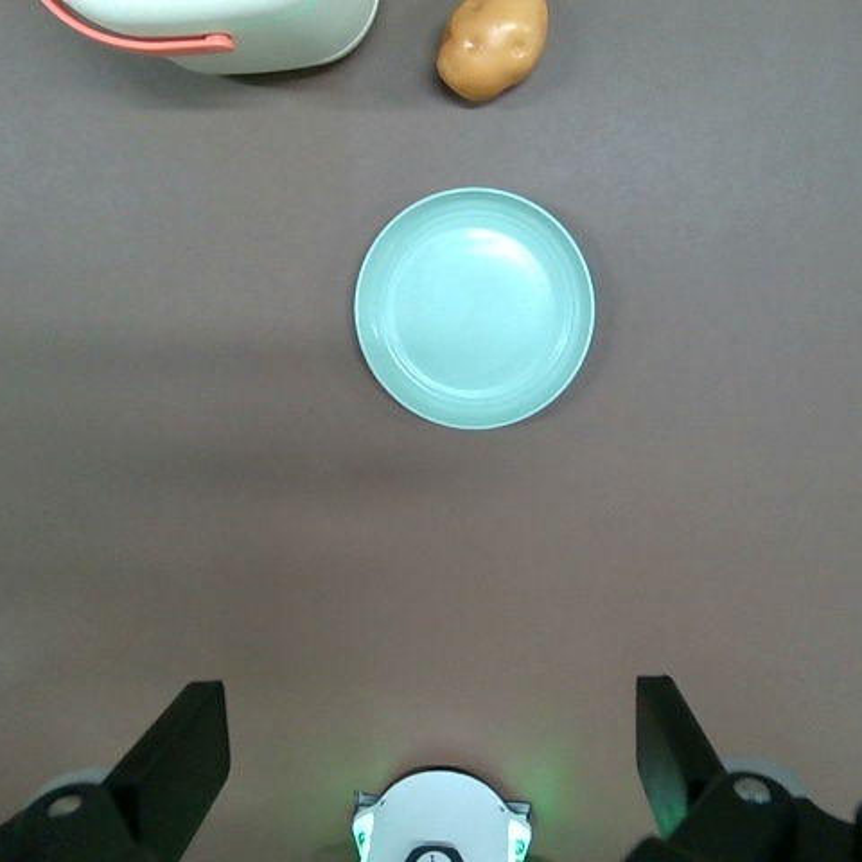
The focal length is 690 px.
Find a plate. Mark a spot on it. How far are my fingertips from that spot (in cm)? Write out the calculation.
Where the fingertips would meet: pixel (438, 670), depth ≈ 15.5 cm
Plate: pixel (476, 288), depth ≈ 59.2 cm
Ahead = object depth - fingertip depth = 59.2 - 15.5 = 43.7 cm
Right of the fingertips ≈ 0.5 cm
Down from the fingertips ≈ -17.7 cm
Distance = sqrt(ahead^2 + right^2 + down^2) = sqrt(43.7^2 + 0.5^2 + (-17.7)^2) = 47.2 cm
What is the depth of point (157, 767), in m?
0.107
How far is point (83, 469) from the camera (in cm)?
64.6
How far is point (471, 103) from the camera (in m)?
0.557
